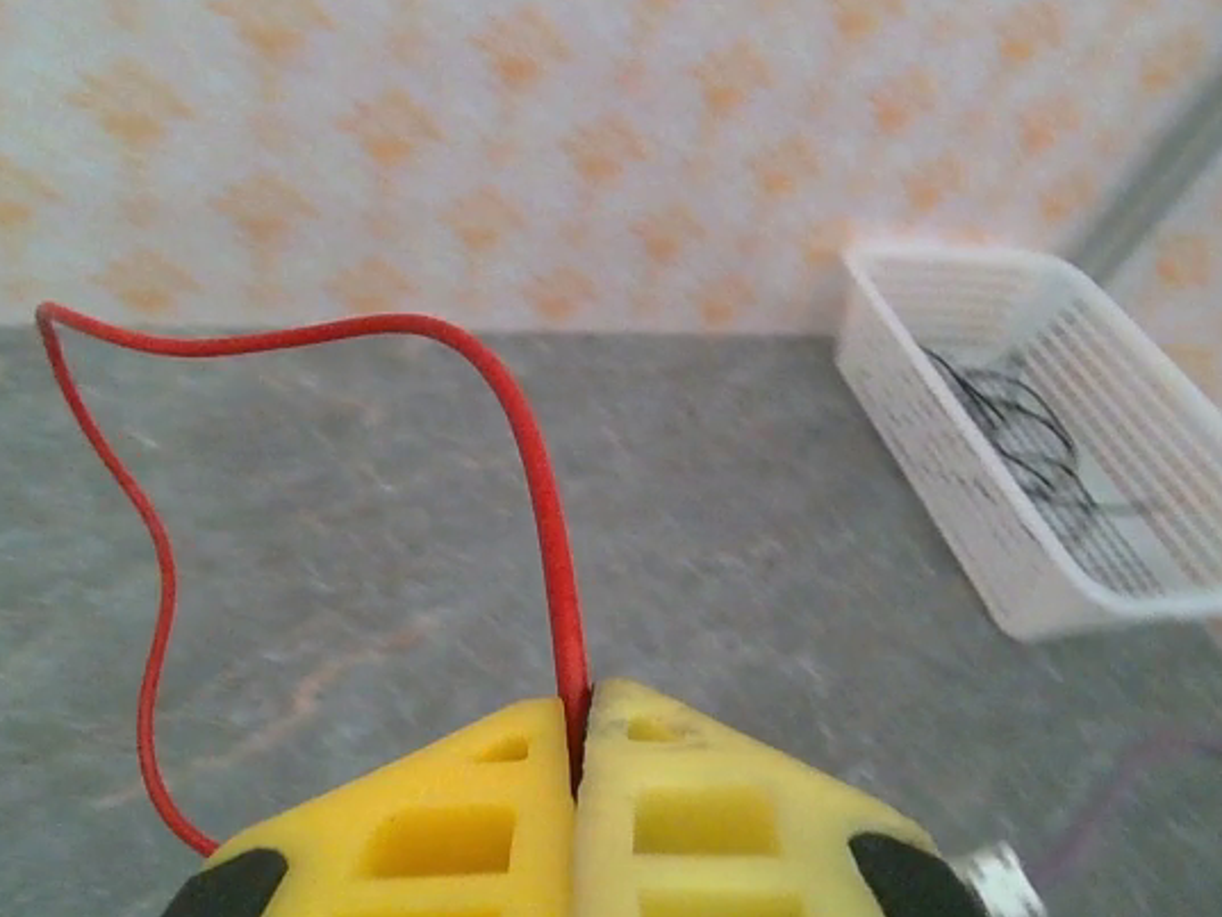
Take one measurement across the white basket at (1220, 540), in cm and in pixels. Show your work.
Actual span ~ 34.4 cm
Opposite edges: (855, 251), (1202, 615)
Span in pixels = sqrt((1202 - 855)**2 + (615 - 251)**2) = 503 px
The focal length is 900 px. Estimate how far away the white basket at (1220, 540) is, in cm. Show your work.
Depth = focal length * actual span / span in pixels = 900 * 34.4 / 503 = 61.6 cm
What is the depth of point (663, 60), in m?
0.563
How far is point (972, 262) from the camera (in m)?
0.764
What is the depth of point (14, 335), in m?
0.561
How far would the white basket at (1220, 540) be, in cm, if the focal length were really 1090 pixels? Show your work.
Depth = focal length * actual span / span in pixels = 1090 * 34.4 / 503 = 74.5 cm
